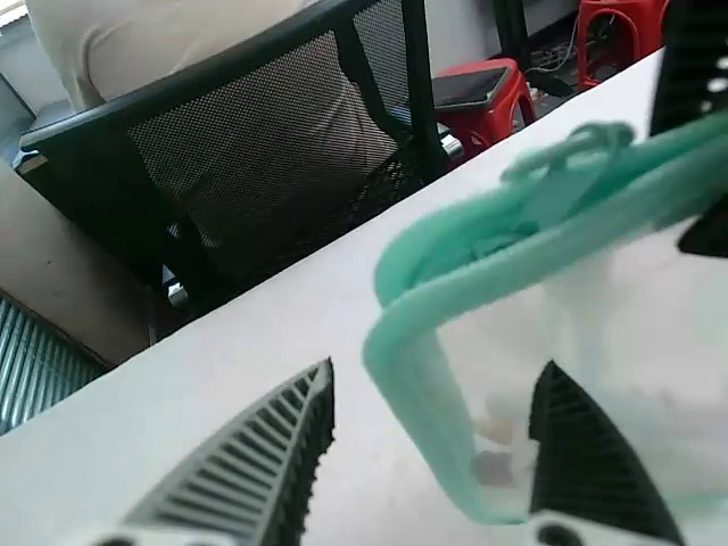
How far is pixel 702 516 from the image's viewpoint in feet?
0.76

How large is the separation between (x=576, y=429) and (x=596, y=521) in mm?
24

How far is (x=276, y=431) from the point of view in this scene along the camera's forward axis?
10.4 centimetres

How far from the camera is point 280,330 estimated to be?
0.45m

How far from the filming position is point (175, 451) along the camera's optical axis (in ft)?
1.35

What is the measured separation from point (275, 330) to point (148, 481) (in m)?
0.15

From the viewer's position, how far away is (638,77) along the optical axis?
47.8 cm

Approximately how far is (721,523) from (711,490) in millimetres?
16

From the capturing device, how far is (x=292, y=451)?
0.331 feet

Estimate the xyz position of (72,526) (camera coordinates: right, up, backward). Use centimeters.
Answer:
(-23.2, -20.5, -40.8)

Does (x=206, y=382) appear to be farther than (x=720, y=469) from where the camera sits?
Yes

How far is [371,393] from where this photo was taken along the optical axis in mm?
362

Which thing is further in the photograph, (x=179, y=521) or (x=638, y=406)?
(x=638, y=406)

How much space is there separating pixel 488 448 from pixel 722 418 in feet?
0.39

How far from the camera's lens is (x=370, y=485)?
0.32 m

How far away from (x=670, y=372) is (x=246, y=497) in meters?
0.27

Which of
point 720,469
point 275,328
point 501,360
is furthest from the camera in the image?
point 275,328

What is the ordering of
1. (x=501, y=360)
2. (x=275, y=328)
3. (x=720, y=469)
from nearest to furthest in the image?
(x=720, y=469)
(x=501, y=360)
(x=275, y=328)

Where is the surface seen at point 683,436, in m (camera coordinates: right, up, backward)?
(0.160, -0.084, -0.258)

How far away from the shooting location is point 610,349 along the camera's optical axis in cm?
30.8

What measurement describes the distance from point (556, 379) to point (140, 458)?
403 mm

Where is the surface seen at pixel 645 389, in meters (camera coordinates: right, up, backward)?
(0.154, -0.067, -0.283)
